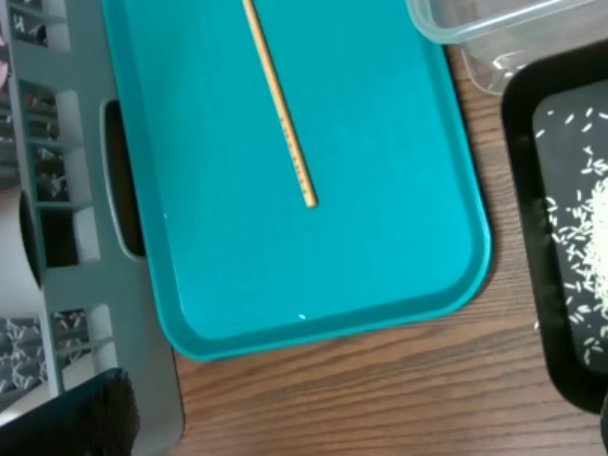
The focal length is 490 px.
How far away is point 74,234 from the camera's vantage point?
432mm

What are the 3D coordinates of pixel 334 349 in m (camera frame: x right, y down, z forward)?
(0.025, 0.092, 0.370)

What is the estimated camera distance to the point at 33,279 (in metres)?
0.39

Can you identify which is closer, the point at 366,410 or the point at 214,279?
the point at 366,410

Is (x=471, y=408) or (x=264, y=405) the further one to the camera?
(x=264, y=405)

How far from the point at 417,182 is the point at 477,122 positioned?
2.20 inches

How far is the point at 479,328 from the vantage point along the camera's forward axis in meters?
0.30

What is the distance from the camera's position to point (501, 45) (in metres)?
0.23

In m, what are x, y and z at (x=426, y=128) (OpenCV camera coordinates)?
(0.083, -0.067, 0.319)

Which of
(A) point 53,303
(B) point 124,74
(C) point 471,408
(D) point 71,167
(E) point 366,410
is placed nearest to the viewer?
(C) point 471,408

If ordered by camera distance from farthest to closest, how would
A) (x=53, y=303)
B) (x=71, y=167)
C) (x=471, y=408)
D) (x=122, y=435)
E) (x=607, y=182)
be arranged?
(x=71, y=167)
(x=53, y=303)
(x=471, y=408)
(x=607, y=182)
(x=122, y=435)

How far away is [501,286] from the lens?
0.29 metres

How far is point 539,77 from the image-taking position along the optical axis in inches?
9.86

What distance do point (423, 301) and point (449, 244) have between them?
4.3 cm

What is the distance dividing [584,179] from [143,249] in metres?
0.37

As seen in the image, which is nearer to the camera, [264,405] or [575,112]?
[575,112]

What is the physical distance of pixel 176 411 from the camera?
0.46m

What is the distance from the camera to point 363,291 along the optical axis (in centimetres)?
35.2

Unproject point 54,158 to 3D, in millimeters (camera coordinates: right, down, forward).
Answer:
(-205, -58, 435)

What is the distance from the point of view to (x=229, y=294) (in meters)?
0.43

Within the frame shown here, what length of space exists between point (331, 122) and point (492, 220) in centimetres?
13.9

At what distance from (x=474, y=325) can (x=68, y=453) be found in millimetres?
270

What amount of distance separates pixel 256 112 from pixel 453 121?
17.0 cm
